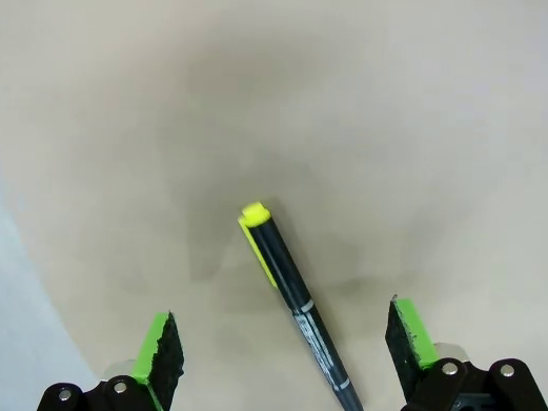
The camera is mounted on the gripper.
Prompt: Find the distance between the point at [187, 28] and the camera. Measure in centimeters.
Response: 13.1 centimeters.

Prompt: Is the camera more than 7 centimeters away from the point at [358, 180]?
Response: Yes.

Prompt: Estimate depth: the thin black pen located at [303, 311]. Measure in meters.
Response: 0.155 meters.

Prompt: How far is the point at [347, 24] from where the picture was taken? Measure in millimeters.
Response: 129 millimeters.

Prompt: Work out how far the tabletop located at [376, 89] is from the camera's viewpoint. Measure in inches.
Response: 5.4 inches.

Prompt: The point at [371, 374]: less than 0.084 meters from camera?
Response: No.

